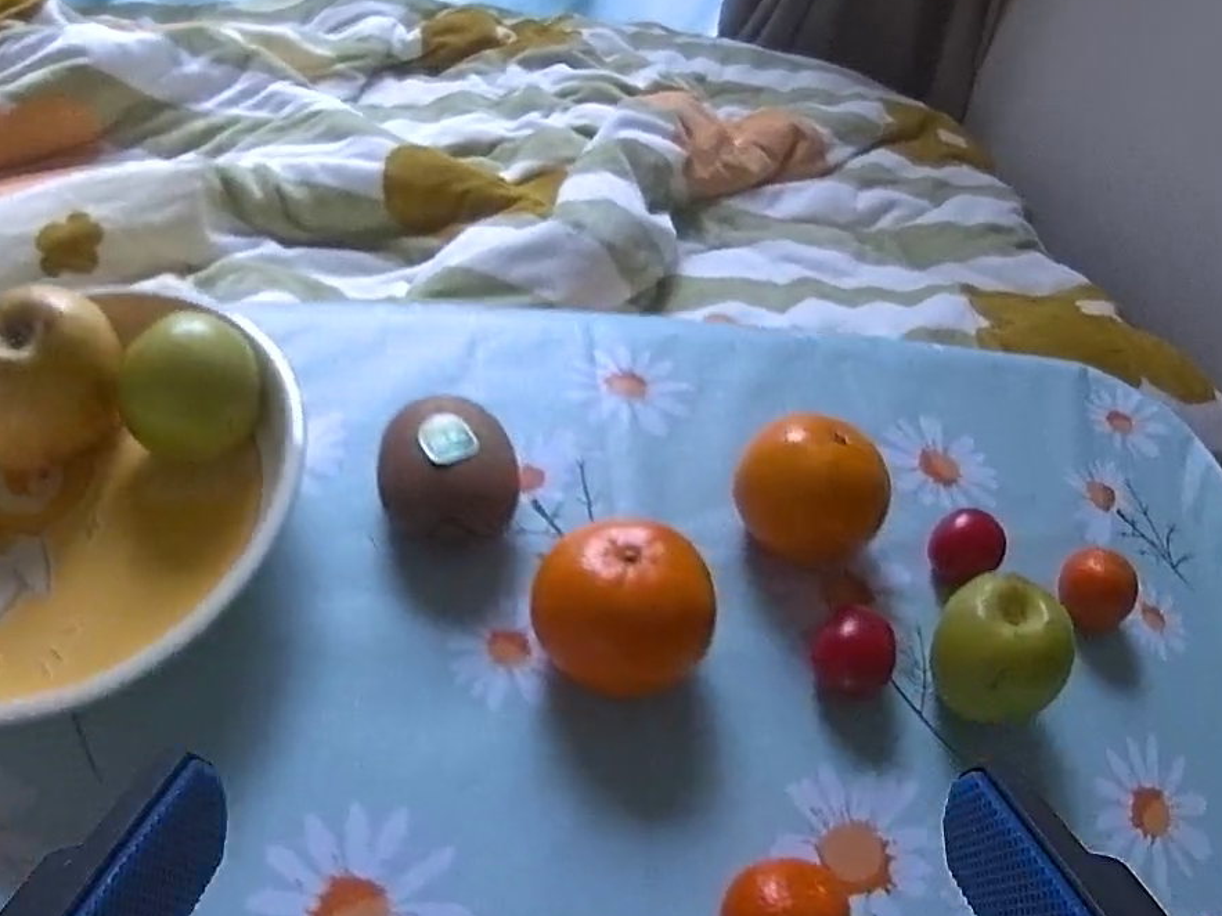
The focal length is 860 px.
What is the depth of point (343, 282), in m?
0.669
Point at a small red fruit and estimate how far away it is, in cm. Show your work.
Location: (853, 652)
Edges: (853, 606), (853, 696)
Span in the image = 696 - 606 = 90 px
Real span ~ 3.0 cm
Distance from the camera = focal length * real span / span in the image = 860 * 3.0 / 90 = 28.7 cm
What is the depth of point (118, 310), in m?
0.311
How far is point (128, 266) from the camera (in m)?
0.644
